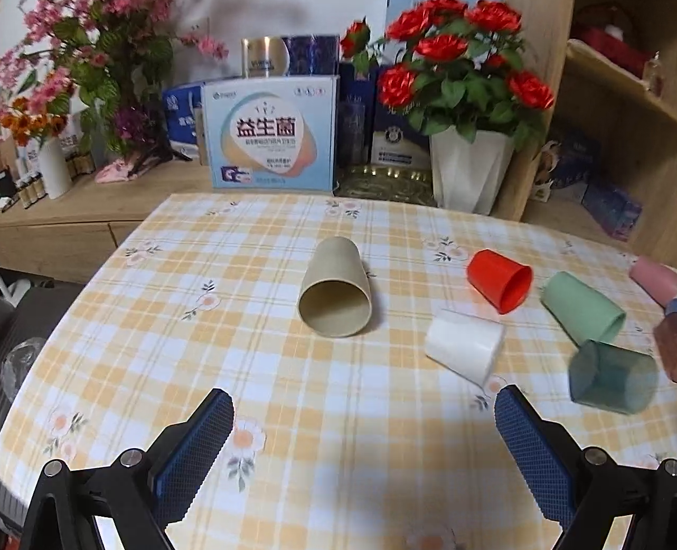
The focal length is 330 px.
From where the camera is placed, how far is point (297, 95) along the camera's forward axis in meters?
0.537

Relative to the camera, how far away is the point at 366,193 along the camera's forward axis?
654mm

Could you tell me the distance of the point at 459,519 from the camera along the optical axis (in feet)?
0.601

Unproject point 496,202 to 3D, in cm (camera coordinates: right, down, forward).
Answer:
(31.7, -15.2, 59.6)

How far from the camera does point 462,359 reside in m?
0.264

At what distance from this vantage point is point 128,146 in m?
0.777

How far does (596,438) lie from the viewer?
220 mm

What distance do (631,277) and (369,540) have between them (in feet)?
2.093

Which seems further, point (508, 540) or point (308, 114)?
point (308, 114)

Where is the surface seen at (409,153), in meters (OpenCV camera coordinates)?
(0.172, -0.305, 0.757)

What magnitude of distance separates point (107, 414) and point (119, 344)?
90mm

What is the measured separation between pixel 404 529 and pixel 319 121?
620 millimetres

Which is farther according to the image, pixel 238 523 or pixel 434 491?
pixel 434 491

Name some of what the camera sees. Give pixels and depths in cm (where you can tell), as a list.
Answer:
- white cup (465, 347): 26.2 cm
- beige cup (336, 288)

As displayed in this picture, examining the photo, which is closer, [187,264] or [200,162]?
[187,264]

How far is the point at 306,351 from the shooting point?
1.026 feet

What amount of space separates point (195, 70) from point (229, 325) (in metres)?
0.842

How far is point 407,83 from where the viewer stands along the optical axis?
41.8 cm
